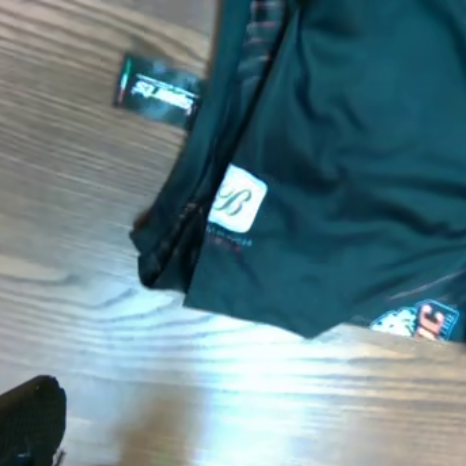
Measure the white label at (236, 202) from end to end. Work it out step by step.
True span ≈ 3.5 cm
Edge pixels: (226, 227), (249, 173)
Span in pixels = √((249 - 226)² + (227 - 173)²) = 59 px
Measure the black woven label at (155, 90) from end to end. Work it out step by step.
True span ≈ 4.4 cm
Edge pixels: (119, 78), (198, 104)
Span in pixels = √((198 - 119)² + (104 - 78)²) = 83 px
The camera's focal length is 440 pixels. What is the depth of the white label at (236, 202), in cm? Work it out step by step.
Distance = focal length · true span / span in pixels = 440 · 3.5 / 59 = 26.1 cm
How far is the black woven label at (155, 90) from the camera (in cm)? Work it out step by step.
Distance = focal length · true span / span in pixels = 440 · 4.4 / 83 = 23.3 cm
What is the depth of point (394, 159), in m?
0.26
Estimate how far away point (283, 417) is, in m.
0.34
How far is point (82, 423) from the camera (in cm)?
33.3
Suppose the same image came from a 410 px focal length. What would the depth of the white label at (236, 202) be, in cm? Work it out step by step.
Distance = focal length · true span / span in pixels = 410 · 3.5 / 59 = 24.3 cm
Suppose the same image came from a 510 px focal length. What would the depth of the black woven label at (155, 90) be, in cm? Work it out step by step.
Distance = focal length · true span / span in pixels = 510 · 4.4 / 83 = 27.0 cm
